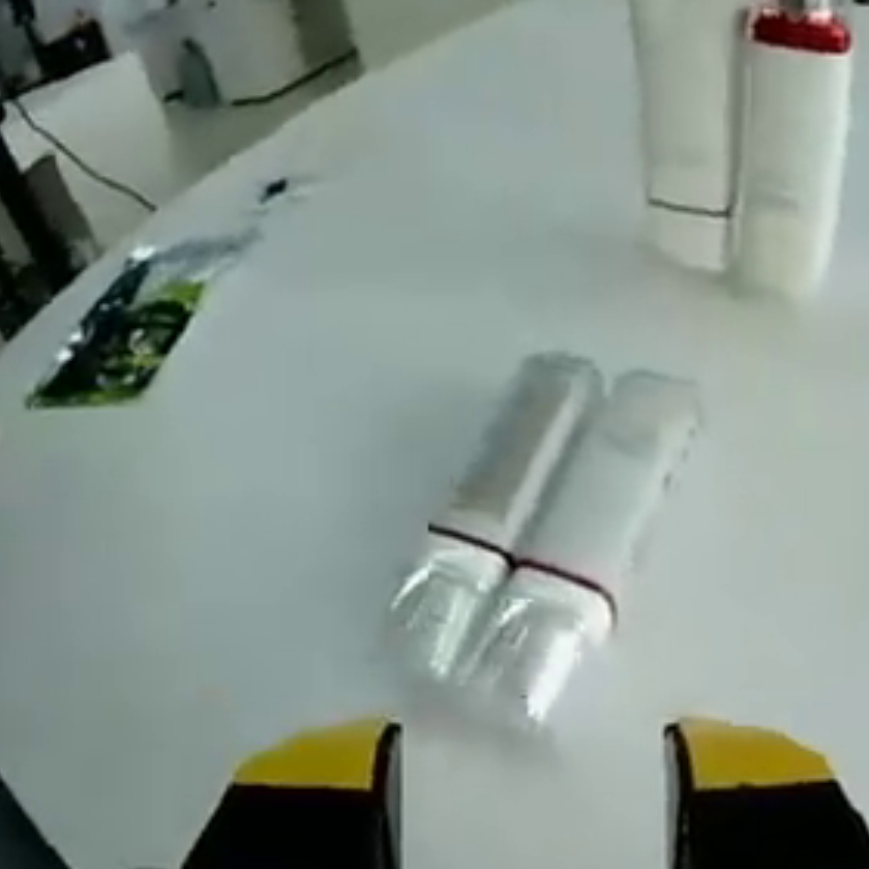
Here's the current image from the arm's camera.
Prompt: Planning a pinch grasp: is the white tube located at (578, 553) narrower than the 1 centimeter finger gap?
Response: no

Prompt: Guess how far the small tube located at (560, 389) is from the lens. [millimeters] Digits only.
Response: 216

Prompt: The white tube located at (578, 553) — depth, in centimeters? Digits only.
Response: 17

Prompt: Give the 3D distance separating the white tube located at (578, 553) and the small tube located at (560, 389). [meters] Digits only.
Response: 0.06

